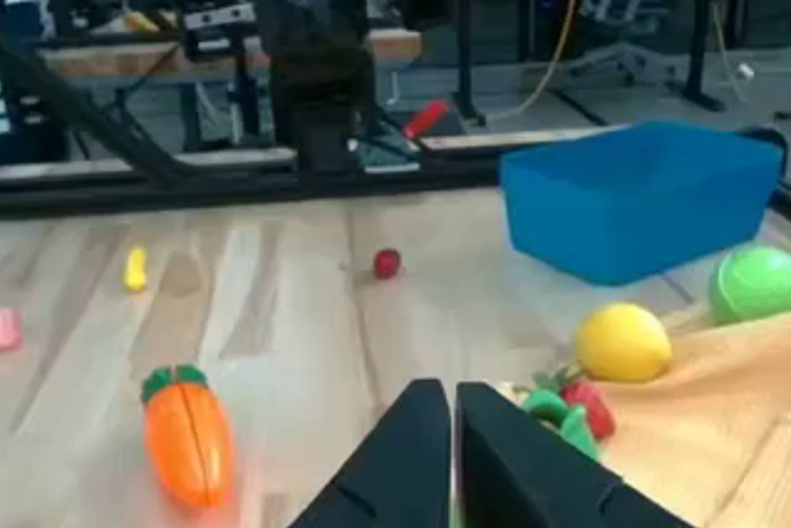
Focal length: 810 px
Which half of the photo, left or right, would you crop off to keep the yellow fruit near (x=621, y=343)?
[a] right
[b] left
[b]
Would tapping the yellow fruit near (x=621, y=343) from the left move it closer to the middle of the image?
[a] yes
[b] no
[b]
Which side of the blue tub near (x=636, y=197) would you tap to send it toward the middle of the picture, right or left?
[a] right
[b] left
[a]
